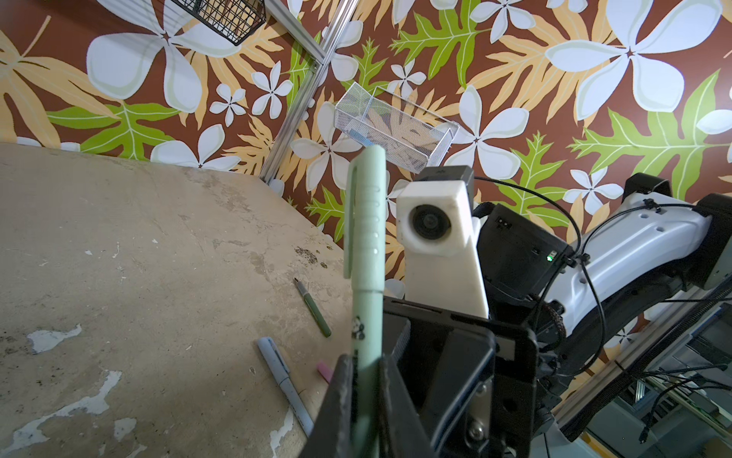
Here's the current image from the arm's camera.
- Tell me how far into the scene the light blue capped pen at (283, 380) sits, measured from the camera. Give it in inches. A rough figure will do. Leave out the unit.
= 12
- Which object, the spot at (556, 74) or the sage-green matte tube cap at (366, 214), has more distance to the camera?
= spot at (556, 74)
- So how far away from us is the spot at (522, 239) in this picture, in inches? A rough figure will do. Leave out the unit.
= 8
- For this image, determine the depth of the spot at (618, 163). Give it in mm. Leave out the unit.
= 544
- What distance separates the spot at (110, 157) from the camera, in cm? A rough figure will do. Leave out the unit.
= 46
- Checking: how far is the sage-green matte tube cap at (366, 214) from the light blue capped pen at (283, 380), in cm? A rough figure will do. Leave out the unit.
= 27
